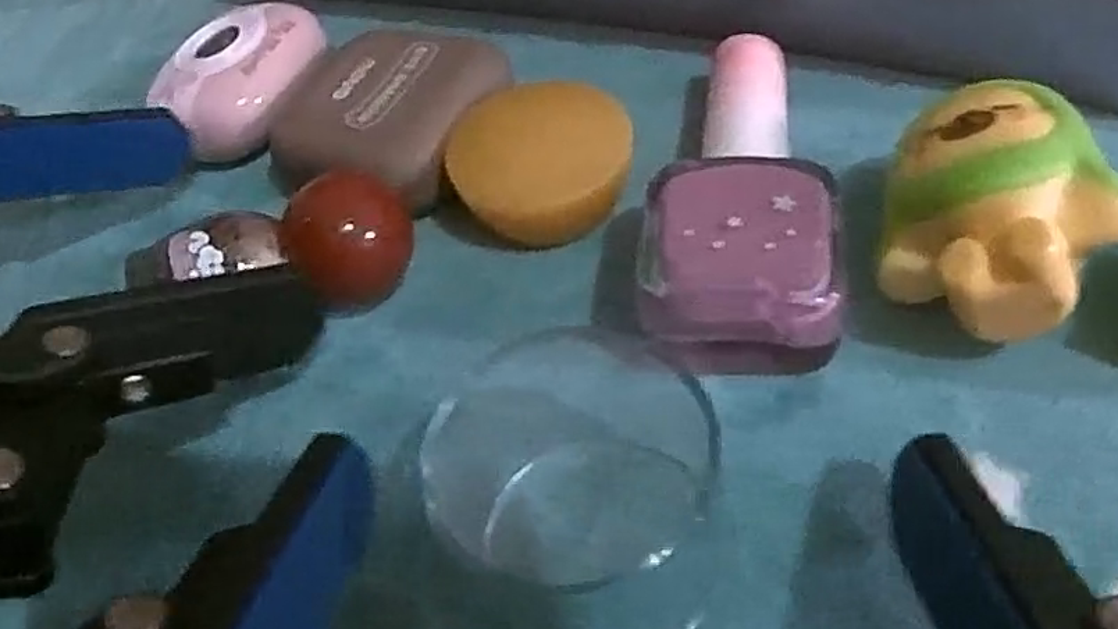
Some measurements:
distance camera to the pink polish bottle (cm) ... 14
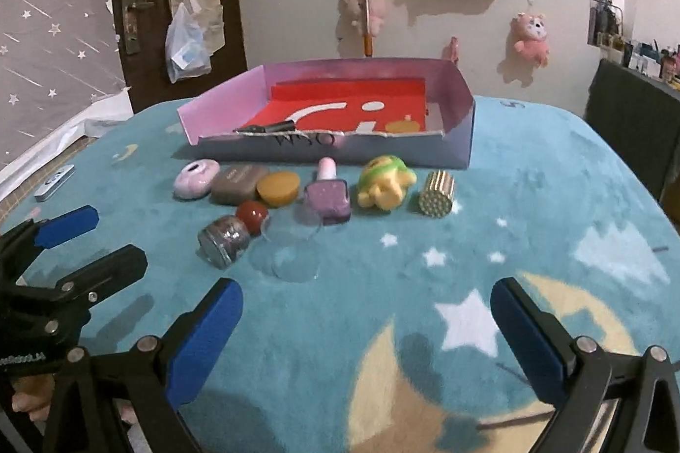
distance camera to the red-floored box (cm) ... 42
